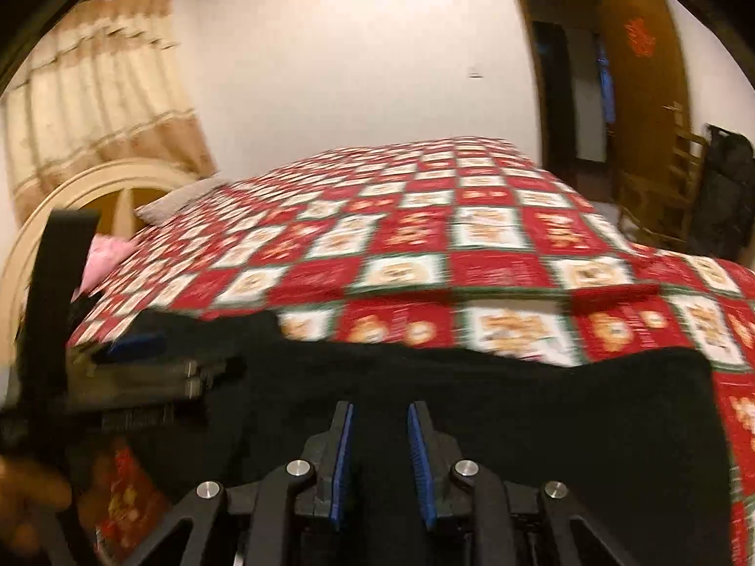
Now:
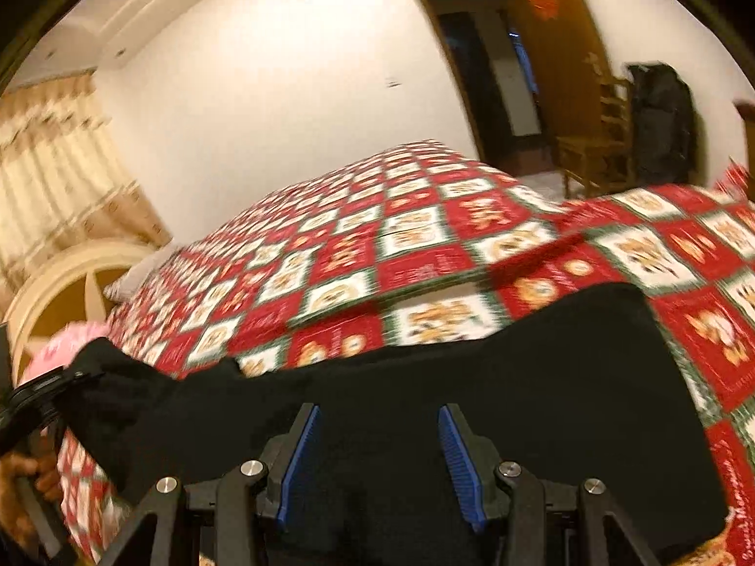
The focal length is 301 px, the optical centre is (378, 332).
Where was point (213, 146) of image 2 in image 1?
[279, 92]
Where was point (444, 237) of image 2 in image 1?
[521, 244]
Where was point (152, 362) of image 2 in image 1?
[175, 291]
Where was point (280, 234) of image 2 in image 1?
[338, 192]
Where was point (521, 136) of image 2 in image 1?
[585, 160]
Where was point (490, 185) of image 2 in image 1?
[566, 204]
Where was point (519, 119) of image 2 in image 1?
[587, 143]
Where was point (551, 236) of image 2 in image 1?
[629, 279]
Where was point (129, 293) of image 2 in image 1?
[162, 216]
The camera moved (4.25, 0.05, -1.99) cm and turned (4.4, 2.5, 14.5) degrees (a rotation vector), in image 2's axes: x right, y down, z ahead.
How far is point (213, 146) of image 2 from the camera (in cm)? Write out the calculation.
In image 1: (279, 92)
Lens distortion: too large to triangulate
Estimated depth ≈ 179.8 cm
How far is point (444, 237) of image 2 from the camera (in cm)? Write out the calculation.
In image 1: (521, 244)
Lens distortion: too large to triangulate
Estimated depth ≈ 33.2 cm
